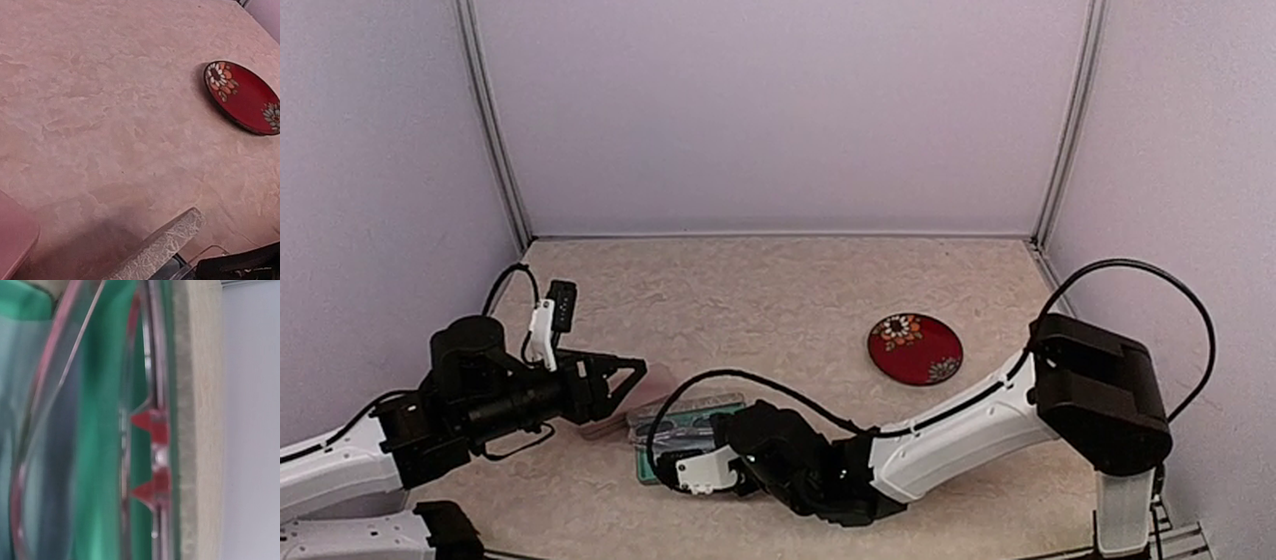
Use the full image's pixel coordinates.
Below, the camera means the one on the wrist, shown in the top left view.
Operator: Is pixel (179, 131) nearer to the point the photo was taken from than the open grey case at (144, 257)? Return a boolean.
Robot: False
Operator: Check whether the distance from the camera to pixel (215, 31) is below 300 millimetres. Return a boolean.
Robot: False
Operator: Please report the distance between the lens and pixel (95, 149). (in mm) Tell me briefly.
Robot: Roughly 364 millimetres from the viewpoint.
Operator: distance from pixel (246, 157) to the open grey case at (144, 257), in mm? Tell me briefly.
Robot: Straight line: 282 millimetres.
